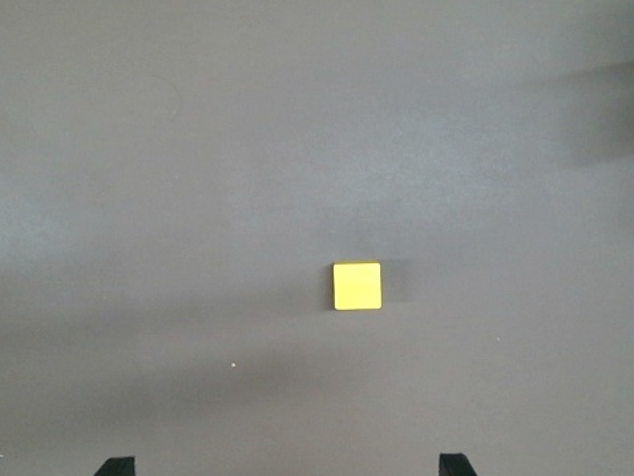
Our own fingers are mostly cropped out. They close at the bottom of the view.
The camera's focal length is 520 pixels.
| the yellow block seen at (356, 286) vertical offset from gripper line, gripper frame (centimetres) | 0.3 up |
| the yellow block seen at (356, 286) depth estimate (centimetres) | 56.4 |
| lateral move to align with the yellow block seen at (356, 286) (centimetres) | 5.2 to the right |
